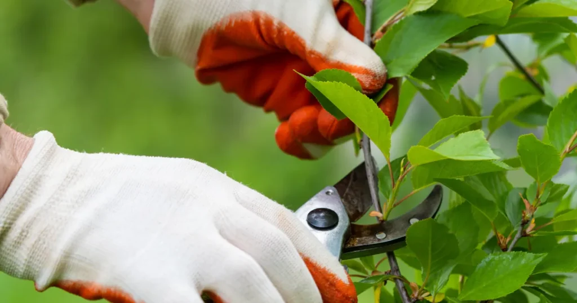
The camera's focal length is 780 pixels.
1. Depth estimate for the green leaf at 419,40, please.
approx. 45.2 cm
2. What would you say the width of the thin twig at 370,173 is?
approx. 0.6 cm
3. Measure the straight-line distance from the thin twig at 370,173 to the curved metal blade at 389,230.
approx. 3.6 cm
4. How far away from the viewer does the tree branch at 519,65 sit?
approx. 61.1 cm
5. Find the distance between the thin twig at 370,173 and the camera.
approx. 46.7 cm
6. Would you mind estimating how wide the pruning shears at 350,209 is?
approx. 5.6 cm
7. Would you say the curved metal blade at 389,230 is wider than 4.1 cm? True or false?
false
